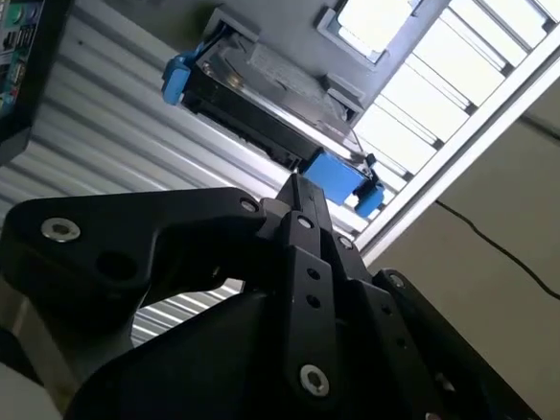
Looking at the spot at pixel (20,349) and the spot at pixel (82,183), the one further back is the spot at pixel (82,183).
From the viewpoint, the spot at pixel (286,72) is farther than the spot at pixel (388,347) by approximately 17.9cm.
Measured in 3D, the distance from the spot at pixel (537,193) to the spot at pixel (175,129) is 51.5cm.
